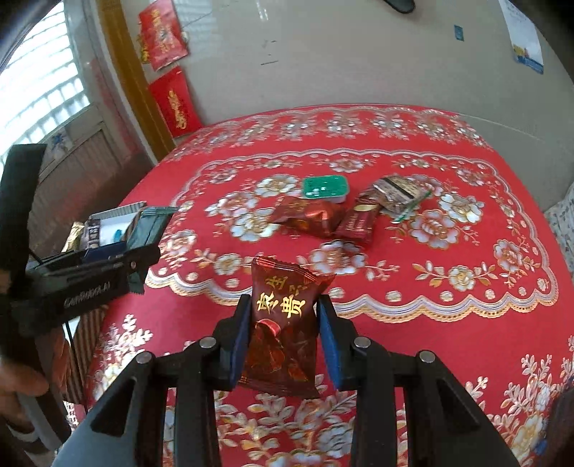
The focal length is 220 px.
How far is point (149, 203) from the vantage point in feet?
1.226

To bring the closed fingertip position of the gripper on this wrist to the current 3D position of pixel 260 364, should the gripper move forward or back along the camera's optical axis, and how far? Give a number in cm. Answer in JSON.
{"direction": "back", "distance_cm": 3.2}

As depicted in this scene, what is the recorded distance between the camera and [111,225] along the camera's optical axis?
13.78 inches

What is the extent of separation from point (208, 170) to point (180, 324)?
0.986ft

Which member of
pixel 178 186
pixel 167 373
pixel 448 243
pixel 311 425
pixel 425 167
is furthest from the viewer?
pixel 178 186

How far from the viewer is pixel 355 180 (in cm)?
27.6

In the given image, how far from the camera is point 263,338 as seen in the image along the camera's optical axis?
0.321ft

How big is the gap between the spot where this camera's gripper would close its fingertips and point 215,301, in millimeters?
100

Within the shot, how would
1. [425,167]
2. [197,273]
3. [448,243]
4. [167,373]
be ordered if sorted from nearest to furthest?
[167,373] → [448,243] → [197,273] → [425,167]

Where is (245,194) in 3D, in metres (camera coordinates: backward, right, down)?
(-0.304, -0.054, -0.067)

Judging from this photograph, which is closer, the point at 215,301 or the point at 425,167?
the point at 215,301

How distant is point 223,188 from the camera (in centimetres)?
32.8

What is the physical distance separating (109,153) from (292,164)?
25.60 inches

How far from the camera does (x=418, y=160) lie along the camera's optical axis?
0.281 metres

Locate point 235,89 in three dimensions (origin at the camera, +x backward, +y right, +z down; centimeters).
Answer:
(-55.2, -15.0, -47.3)

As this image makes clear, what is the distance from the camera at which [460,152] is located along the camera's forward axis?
279mm

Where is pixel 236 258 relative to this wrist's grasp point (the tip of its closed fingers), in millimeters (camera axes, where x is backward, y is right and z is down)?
(-101, -52, -20)

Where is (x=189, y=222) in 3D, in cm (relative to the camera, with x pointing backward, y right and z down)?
(-29.1, -13.4, -2.8)

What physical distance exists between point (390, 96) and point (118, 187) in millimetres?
903

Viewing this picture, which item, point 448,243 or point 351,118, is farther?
point 351,118

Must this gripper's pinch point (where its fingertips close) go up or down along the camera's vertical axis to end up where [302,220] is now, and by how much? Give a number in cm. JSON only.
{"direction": "up", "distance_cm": 5.8}

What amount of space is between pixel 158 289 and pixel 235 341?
0.641ft

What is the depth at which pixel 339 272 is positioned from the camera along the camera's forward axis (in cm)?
19.4

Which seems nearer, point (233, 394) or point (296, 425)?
point (296, 425)

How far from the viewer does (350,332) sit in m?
0.082

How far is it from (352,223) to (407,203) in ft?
0.216

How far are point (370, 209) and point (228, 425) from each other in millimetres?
235
